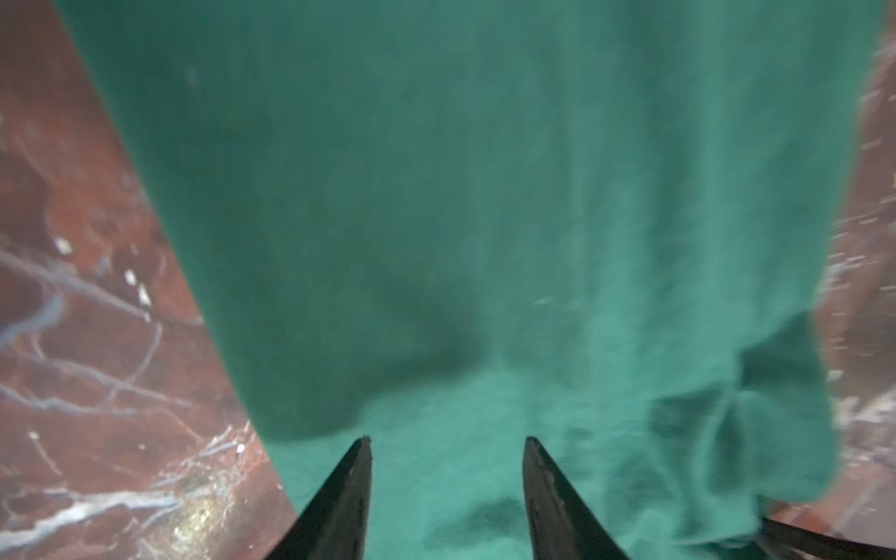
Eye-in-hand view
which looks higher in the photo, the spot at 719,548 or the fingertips The fingertips.
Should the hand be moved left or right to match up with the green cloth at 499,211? Right.
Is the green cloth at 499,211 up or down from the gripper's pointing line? Up.
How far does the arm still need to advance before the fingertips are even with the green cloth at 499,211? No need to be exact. 0.03 m.
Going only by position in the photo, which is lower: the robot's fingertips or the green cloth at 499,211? The robot's fingertips.
